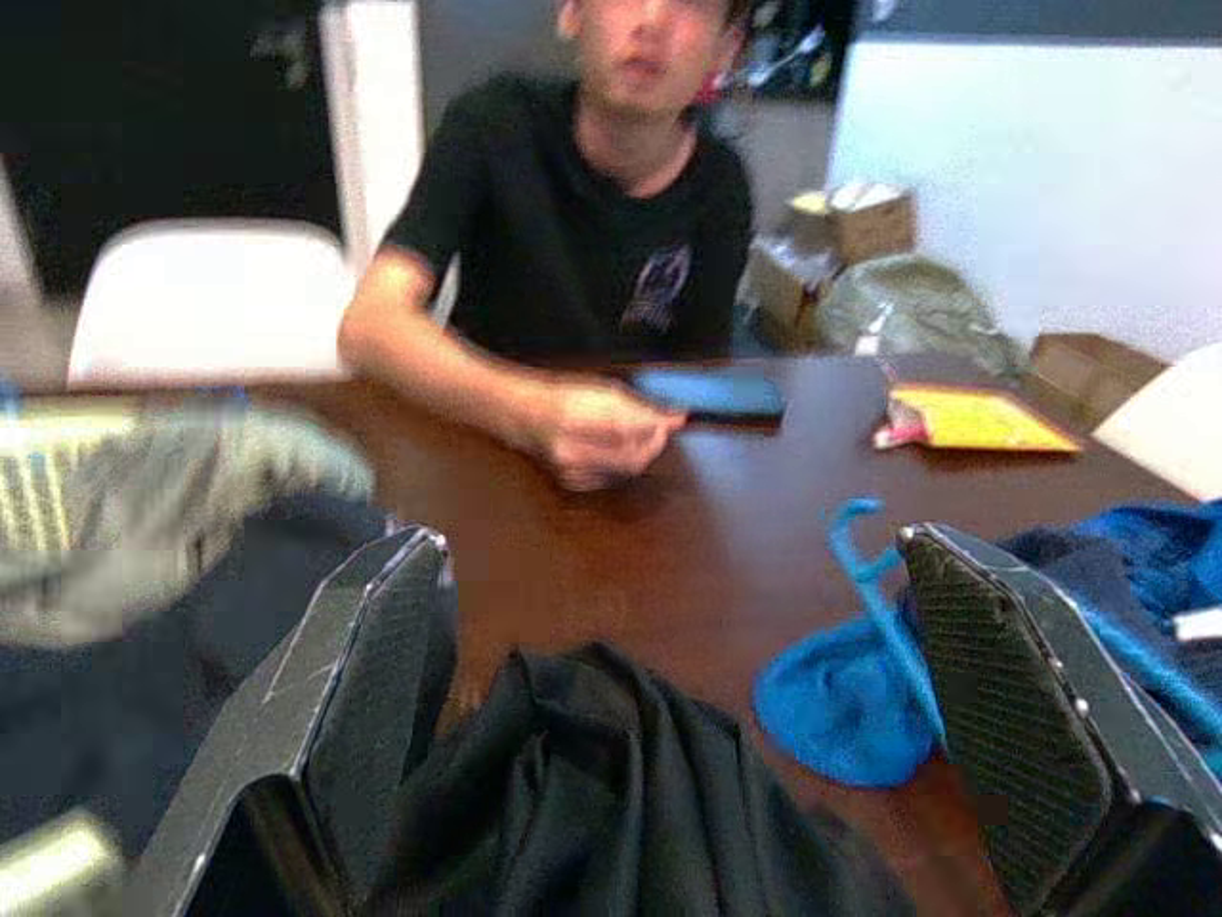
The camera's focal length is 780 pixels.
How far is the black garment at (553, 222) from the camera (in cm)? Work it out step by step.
True span ≈ 37.2 cm
Edge pixels: (412, 194), (744, 260)
Span in the image = √((744 − 412)² + (260 − 194)²) = 338 px
Depth = focal length × true span ÷ span in the image = 780 × 37.2 ÷ 338 = 85.8 cm
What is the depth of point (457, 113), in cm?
78.8
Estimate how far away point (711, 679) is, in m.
0.436
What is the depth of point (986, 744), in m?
0.088
